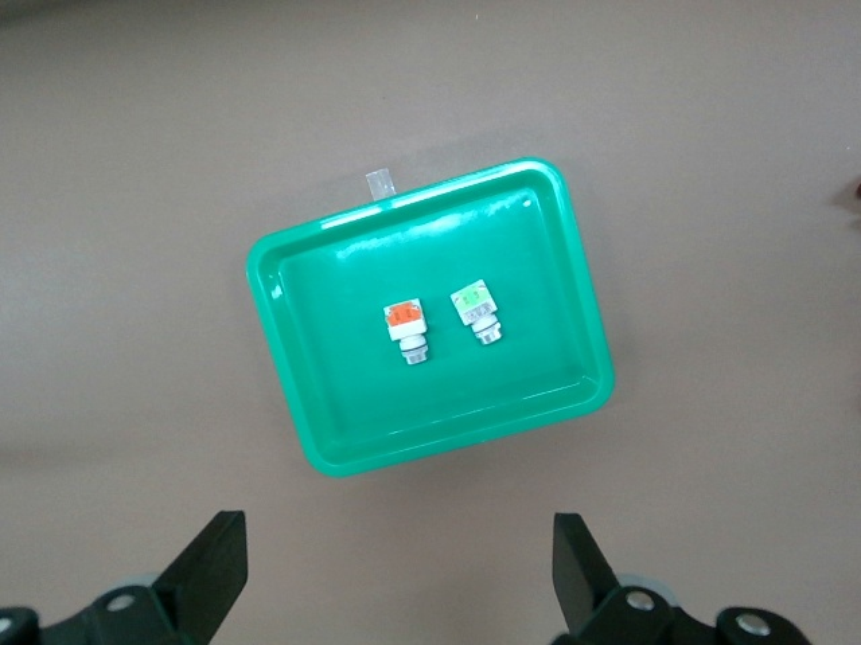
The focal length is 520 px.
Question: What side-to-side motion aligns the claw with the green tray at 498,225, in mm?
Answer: Right: 75mm

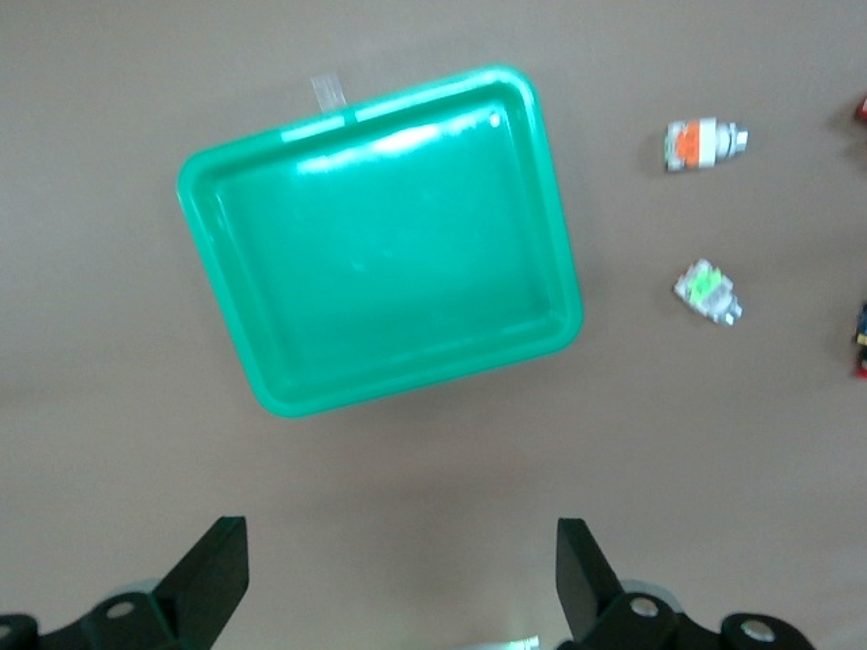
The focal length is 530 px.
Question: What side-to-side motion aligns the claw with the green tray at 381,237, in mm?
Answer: Left: 45mm

